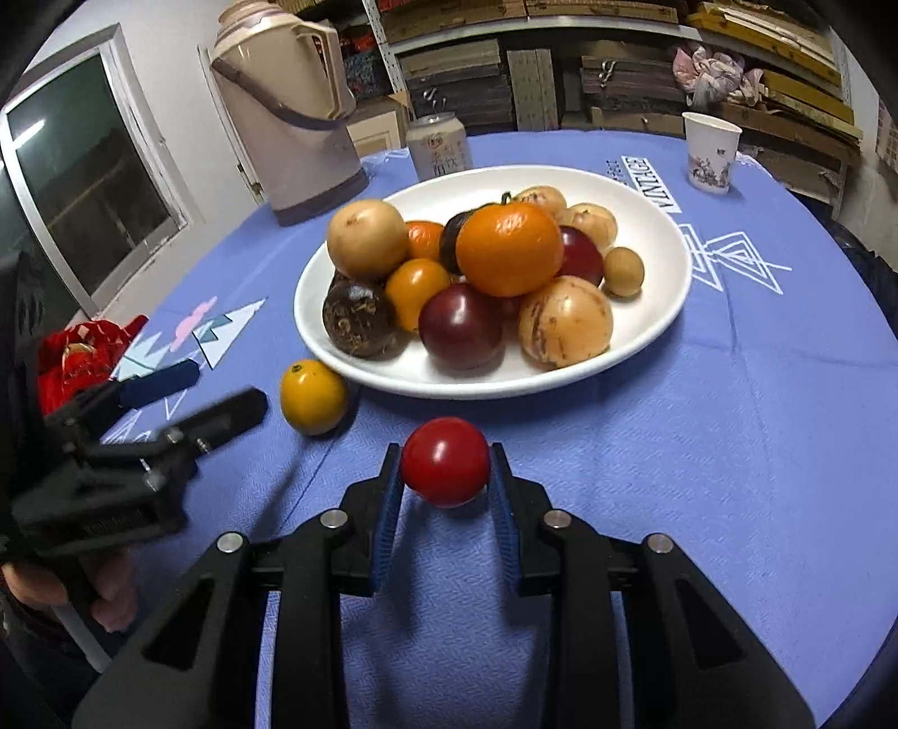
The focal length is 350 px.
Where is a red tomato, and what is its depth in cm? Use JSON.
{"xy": [444, 464], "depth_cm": 10.6}
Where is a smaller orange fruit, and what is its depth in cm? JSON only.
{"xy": [419, 279], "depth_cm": 17.1}
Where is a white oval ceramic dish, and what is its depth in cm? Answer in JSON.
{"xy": [646, 229], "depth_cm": 19.2}
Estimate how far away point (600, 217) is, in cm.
18.9
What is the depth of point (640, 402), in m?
0.14
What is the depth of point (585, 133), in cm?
43.3
